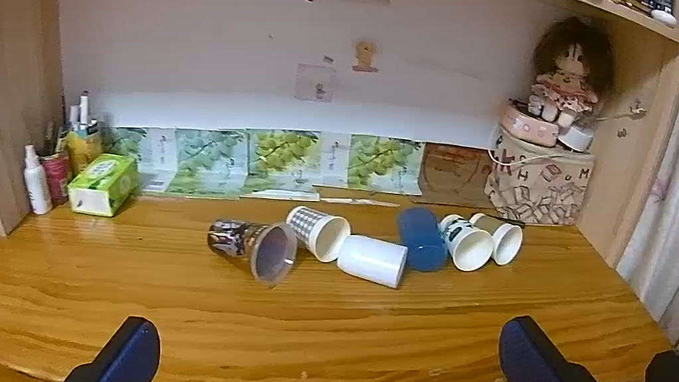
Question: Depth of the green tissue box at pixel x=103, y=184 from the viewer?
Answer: 64 cm

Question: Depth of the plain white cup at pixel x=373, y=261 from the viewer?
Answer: 55 cm

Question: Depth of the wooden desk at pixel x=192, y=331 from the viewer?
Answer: 47 cm

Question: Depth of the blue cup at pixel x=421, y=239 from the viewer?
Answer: 60 cm

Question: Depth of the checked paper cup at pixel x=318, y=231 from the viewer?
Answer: 58 cm

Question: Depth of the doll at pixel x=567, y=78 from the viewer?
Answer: 67 cm

